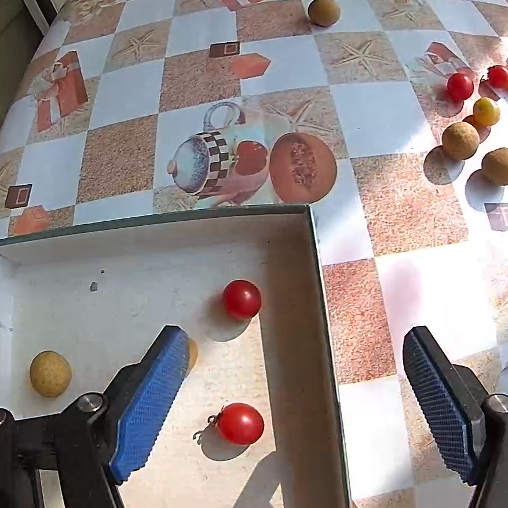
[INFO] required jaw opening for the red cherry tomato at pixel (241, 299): 1.9 cm
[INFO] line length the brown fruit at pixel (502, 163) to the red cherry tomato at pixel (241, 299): 17.5 cm
